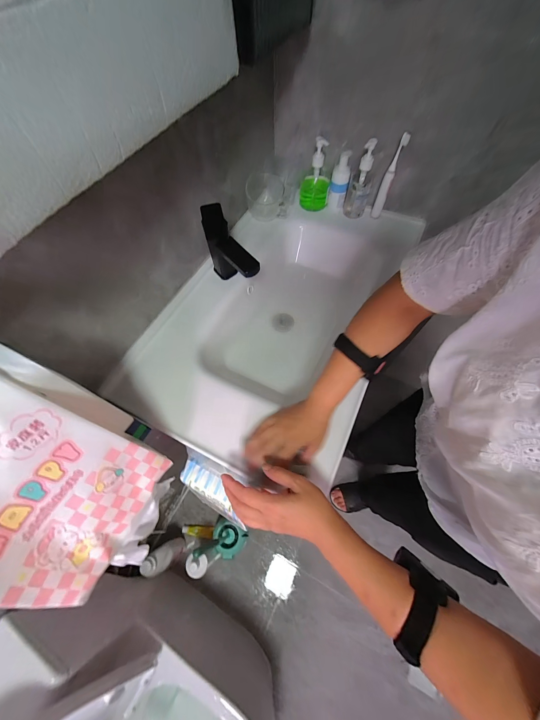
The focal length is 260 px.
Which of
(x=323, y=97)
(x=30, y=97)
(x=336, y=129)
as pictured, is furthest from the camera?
(x=336, y=129)

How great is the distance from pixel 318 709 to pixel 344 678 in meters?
0.121

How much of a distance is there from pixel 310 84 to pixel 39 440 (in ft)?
2.907

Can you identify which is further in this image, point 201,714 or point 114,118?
point 201,714

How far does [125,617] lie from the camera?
69.1 centimetres

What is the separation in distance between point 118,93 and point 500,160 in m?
0.769

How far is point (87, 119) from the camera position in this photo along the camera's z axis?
23.9 cm

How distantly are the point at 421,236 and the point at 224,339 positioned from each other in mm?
626

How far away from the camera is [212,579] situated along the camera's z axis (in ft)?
3.349

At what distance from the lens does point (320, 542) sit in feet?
1.097

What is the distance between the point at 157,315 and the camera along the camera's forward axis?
59.1 cm

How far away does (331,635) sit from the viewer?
0.959 metres

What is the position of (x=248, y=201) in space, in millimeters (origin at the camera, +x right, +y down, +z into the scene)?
(-58, -428, 708)

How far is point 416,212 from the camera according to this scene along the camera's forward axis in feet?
2.374

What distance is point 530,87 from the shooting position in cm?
48.9

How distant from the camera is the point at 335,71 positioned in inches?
23.34

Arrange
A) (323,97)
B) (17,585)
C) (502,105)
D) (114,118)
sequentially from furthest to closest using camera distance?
(323,97)
(502,105)
(17,585)
(114,118)

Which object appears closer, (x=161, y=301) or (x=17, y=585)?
(x=17, y=585)

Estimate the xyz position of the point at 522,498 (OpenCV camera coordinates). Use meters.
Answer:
(0.205, 0.113, 0.214)

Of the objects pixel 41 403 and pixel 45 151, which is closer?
pixel 45 151

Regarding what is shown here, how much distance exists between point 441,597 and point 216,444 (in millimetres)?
356

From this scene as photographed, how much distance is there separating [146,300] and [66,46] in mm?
372

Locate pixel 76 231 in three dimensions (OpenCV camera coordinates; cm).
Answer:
(-27.6, -18.4, 37.4)
